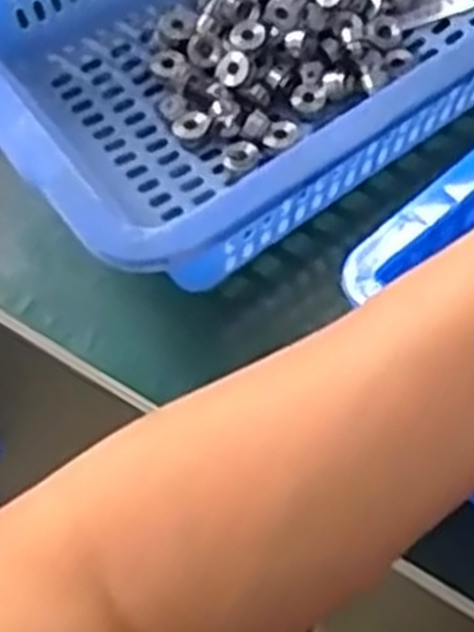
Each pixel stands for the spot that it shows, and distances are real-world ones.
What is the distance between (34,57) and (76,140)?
7.1 cm

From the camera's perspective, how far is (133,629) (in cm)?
33.3

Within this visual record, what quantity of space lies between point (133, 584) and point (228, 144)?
0.298 metres

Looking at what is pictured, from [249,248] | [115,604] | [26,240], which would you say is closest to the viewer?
[115,604]

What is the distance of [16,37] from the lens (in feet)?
1.975

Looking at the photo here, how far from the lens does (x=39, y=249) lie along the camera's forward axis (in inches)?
22.16

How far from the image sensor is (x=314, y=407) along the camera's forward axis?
1.124 ft

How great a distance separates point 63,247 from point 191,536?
25.6 cm

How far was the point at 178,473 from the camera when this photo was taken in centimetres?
34.2

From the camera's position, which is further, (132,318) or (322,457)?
(132,318)

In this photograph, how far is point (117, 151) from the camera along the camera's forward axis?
1.887 ft

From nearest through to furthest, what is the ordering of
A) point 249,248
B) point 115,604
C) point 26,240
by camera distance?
1. point 115,604
2. point 249,248
3. point 26,240

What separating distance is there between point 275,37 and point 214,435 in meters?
0.300

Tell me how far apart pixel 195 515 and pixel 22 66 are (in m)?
0.357

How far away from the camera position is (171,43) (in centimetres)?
58.9

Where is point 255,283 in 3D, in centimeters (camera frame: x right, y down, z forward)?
(1.0, -1.7, 54.3)

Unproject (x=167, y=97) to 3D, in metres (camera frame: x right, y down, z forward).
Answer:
(-0.041, -0.126, 0.588)

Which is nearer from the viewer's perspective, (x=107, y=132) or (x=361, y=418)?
(x=361, y=418)

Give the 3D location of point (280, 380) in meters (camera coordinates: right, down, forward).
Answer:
(0.015, 0.021, 0.353)

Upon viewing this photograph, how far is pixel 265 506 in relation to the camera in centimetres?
34.0

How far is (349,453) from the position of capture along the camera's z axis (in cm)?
34.0

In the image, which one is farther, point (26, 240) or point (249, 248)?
point (26, 240)
